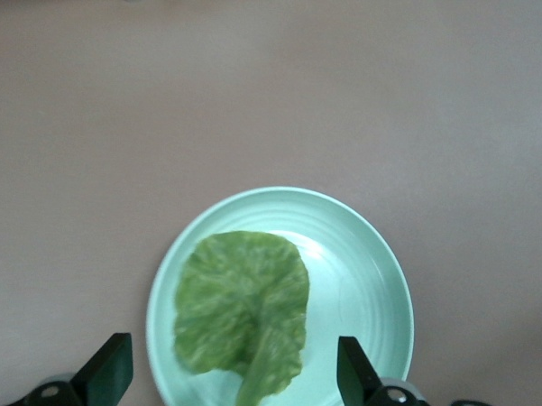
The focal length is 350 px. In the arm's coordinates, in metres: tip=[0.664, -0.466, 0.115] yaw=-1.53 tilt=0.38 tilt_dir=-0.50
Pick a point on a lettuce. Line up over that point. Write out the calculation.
Lettuce: at (241, 299)
Going straight down, the gripper lands at: (218, 337)
Error right in the picture ≈ 0.016 m
Error up in the picture ≈ 0.025 m
Picture right, in the arm's axes = (cos(yaw), sin(yaw)) = (cos(-1.53), sin(-1.53)) = (0.041, -0.999)
Picture up, in the arm's axes = (-sin(yaw), cos(yaw)) = (0.999, 0.041)
Move = error right × picture right + error up × picture up = 0.016 × (0.041, -0.999) + 0.025 × (0.999, 0.041) = (0.026, -0.015) m
New position = tip + move = (0.664, -0.466) + (0.026, -0.015) = (0.690, -0.481) m
Length of the move = √(0.026² + (-0.015)²) = 0.030 m
Lined up to begin with (within 0.02 m)? 0.030 ≥ 0.02, so no
